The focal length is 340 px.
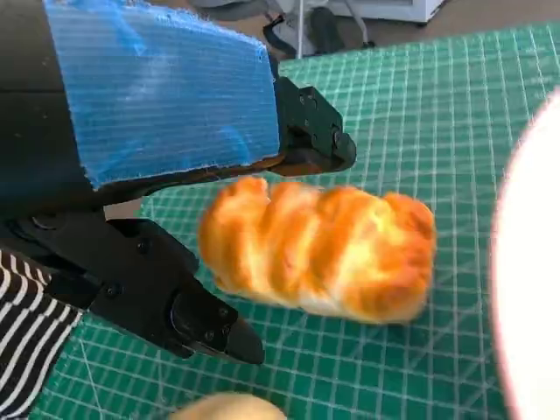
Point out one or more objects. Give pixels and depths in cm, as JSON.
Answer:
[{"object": "bun", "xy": [227, 406], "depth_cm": 13.2}]

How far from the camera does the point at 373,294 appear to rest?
12.5 centimetres

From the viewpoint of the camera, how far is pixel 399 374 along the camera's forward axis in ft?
0.476

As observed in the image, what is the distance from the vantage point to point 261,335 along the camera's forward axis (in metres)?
0.175

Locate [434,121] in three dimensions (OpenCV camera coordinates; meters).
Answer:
(0.097, -0.057, 0.213)

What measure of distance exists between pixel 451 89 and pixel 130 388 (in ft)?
0.859

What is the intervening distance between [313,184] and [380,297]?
10.6cm

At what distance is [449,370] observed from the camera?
0.140m

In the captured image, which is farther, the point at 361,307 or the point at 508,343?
the point at 361,307

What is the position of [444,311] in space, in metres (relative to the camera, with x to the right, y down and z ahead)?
(0.074, 0.044, 0.153)

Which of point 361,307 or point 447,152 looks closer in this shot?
point 361,307

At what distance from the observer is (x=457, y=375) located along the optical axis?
0.138 m

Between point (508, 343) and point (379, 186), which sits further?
point (379, 186)

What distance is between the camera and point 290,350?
0.543 feet

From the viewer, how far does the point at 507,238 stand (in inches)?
2.72

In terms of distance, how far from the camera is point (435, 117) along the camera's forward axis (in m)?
0.214

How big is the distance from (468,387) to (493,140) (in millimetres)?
132

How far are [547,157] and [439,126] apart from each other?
0.469ft
